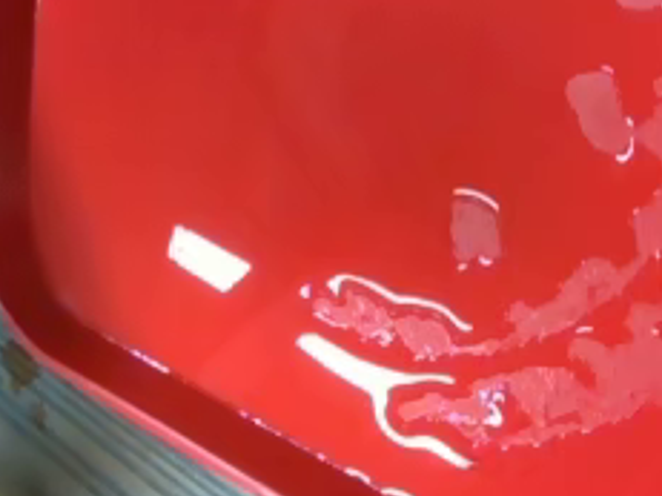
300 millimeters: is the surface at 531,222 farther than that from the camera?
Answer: no
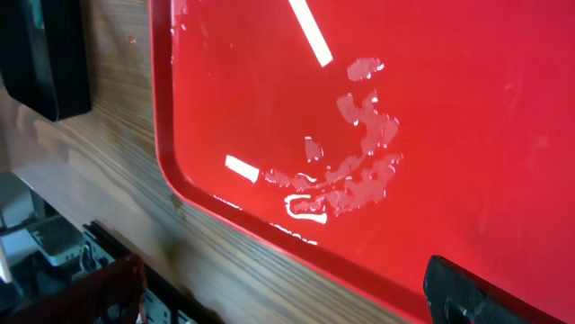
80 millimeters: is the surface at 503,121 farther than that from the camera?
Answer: yes
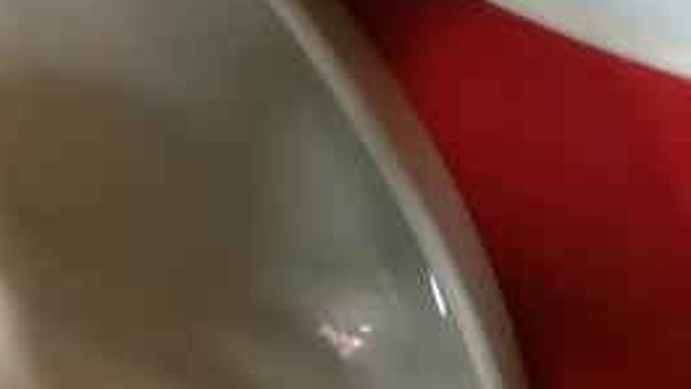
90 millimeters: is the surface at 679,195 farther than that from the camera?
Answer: no
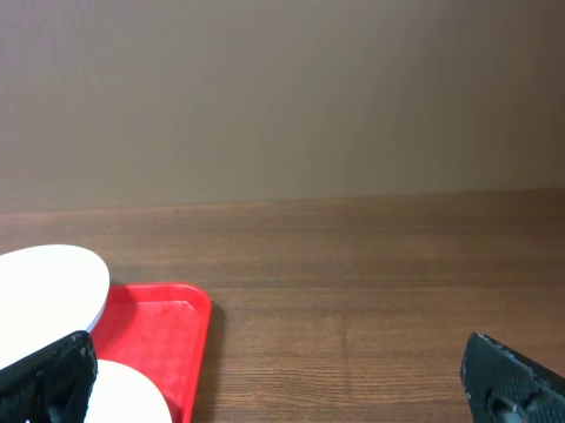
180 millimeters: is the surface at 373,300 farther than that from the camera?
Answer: yes
